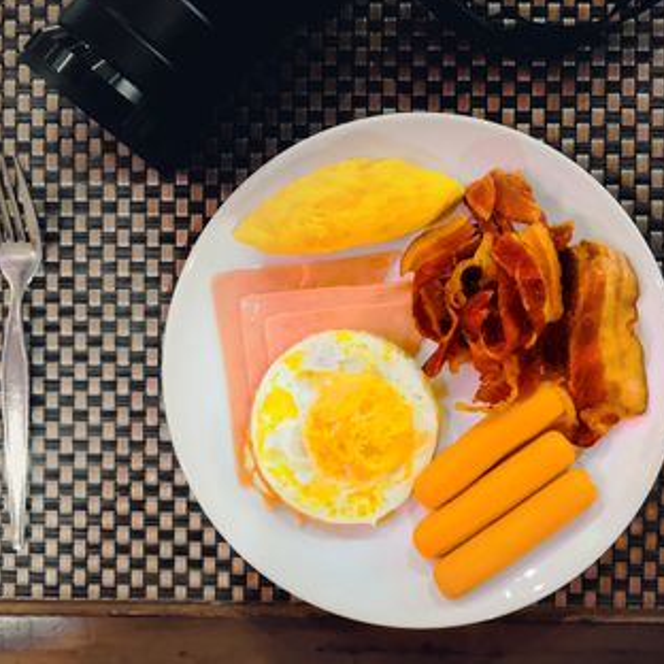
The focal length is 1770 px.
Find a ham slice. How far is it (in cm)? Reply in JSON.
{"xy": [264, 284], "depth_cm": 83.8}
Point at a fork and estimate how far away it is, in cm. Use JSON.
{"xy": [20, 275], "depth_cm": 85.7}
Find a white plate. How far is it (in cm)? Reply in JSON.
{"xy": [388, 548], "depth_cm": 84.2}
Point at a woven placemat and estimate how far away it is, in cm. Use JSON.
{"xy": [571, 105], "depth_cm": 85.3}
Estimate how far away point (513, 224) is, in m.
0.825
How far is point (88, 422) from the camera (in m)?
0.865
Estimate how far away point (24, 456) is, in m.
0.855
